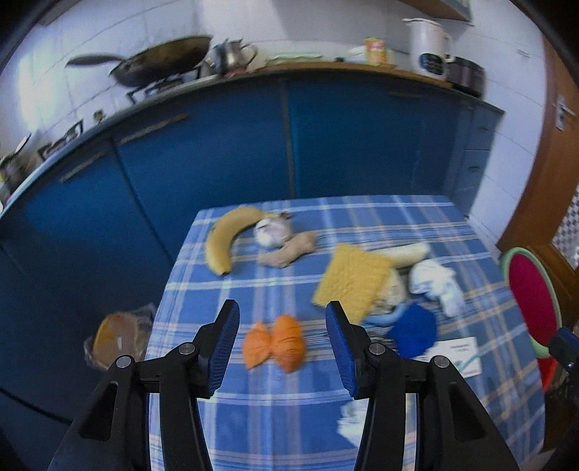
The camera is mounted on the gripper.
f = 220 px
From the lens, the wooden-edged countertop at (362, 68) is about 37.9 centimetres away.
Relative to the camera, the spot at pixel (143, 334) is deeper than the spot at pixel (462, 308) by 33.7 centimetres.
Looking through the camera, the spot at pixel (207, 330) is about 8.8 centimetres away.
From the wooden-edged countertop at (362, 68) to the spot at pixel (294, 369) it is 59.9 centimetres.
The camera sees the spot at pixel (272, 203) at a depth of 42.2 centimetres.
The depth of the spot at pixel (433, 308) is 23.5 centimetres.
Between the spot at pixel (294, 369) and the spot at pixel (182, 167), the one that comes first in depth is the spot at pixel (294, 369).
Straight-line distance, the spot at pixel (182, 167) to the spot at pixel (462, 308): 56.9 centimetres.
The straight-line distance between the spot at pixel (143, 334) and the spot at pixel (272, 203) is 56.6 centimetres.
